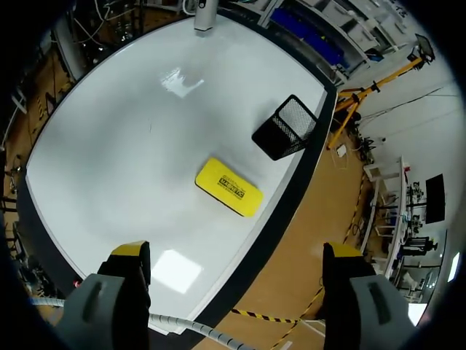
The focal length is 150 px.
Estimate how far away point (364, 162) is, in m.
1.84
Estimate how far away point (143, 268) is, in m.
0.06
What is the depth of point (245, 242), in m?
0.26
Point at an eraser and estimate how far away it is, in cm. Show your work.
Pixel: (229, 187)
Opposite edges: (201, 168), (258, 207)
Size in the image = √((258 - 201)² + (207 - 168)²) = 69 px
True size ≈ 11.3 cm
Distance = focal length · true size / size in the image = 150 · 11.3 / 69 = 24.6 cm
